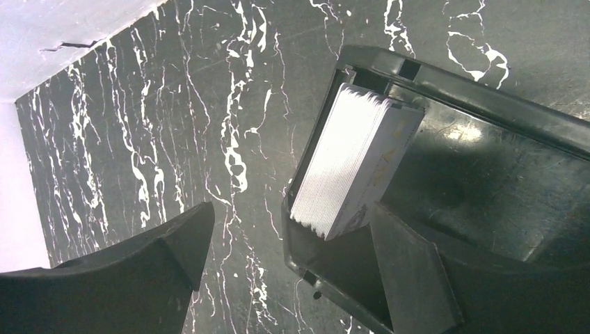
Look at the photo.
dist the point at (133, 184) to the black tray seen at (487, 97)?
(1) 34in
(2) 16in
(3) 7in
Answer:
2
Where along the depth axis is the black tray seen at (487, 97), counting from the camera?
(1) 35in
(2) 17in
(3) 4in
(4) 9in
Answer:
3
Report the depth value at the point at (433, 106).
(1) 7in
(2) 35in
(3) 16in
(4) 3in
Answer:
1
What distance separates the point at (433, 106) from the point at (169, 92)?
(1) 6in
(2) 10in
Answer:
2
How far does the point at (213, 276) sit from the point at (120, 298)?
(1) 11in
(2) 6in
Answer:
1
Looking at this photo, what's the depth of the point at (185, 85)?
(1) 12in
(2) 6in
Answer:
1
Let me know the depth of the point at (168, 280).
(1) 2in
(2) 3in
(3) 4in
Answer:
3
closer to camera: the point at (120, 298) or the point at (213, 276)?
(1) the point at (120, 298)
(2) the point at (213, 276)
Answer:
1
